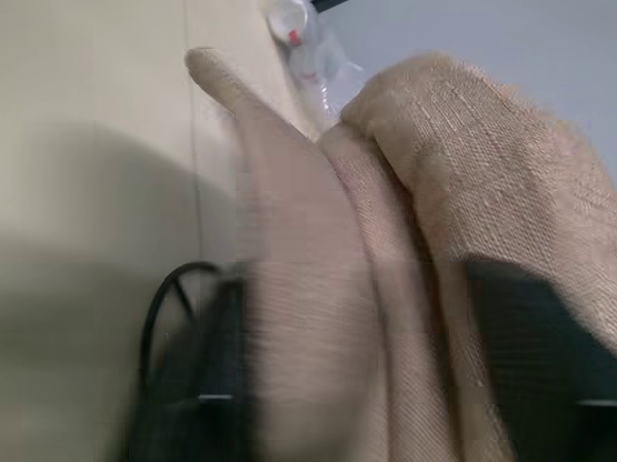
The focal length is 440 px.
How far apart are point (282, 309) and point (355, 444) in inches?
1.43

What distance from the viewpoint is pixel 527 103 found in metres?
0.12

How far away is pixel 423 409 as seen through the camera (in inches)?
4.07

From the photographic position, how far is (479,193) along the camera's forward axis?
4.36 inches

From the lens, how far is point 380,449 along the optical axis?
102 mm

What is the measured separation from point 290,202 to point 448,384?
58mm

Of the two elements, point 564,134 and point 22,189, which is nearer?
point 564,134

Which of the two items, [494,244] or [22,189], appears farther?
[22,189]

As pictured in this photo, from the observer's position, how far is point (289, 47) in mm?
541

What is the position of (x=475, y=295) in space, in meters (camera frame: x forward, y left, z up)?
(0.098, -0.037, -0.015)

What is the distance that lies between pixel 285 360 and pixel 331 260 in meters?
0.03

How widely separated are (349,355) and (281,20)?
20.53 inches

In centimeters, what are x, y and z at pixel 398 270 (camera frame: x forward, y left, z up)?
(12.2, -2.5, -1.1)

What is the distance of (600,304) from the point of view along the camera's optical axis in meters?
0.10

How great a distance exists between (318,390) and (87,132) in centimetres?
18.8

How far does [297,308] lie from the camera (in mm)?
88

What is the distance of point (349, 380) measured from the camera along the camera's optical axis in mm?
96

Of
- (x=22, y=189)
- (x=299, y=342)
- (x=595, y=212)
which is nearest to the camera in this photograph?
(x=299, y=342)

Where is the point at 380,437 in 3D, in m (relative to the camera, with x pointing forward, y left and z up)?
(0.103, -0.017, -0.049)

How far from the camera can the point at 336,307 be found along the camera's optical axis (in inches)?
3.96

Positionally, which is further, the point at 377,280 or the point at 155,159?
the point at 155,159

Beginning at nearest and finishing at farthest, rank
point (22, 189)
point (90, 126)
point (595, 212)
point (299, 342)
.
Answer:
point (299, 342) < point (595, 212) < point (22, 189) < point (90, 126)

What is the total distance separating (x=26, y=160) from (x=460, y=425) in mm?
183
